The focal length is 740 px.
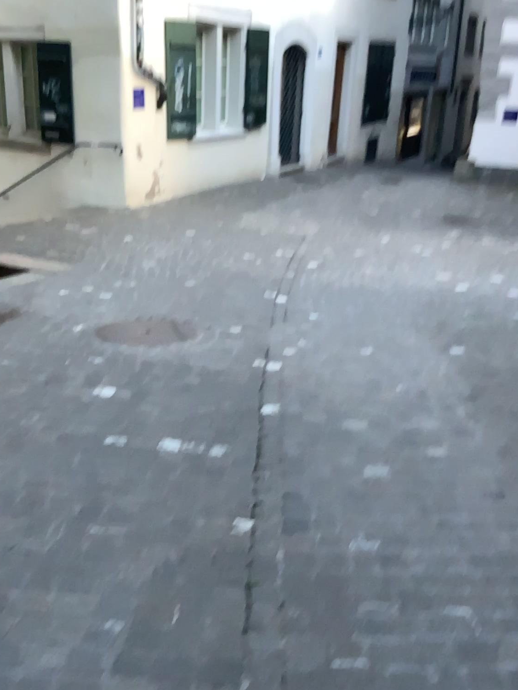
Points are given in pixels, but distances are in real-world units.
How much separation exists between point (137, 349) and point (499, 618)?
2.91 meters

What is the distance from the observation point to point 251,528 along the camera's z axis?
8.34 ft

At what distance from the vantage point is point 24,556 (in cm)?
226

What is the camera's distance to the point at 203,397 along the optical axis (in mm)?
3833

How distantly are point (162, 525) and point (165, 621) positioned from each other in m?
0.54

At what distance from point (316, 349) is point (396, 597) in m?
2.70

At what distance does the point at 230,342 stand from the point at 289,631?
2.95 metres

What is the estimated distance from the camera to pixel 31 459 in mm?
2952

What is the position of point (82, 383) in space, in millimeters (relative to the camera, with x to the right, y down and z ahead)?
(-927, 204, 3881)

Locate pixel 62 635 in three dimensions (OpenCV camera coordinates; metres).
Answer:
(-0.50, 0.74, 1.92)

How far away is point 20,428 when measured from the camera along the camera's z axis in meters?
3.25

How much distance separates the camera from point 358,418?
11.9 ft

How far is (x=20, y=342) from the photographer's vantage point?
4462mm

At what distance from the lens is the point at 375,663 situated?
6.22ft

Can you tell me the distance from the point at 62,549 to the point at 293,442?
127 centimetres

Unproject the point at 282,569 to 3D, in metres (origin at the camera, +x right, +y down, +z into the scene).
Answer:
(0.07, 0.69, 2.29)

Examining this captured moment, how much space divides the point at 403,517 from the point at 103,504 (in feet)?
3.47

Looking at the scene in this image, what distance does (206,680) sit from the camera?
5.92 ft
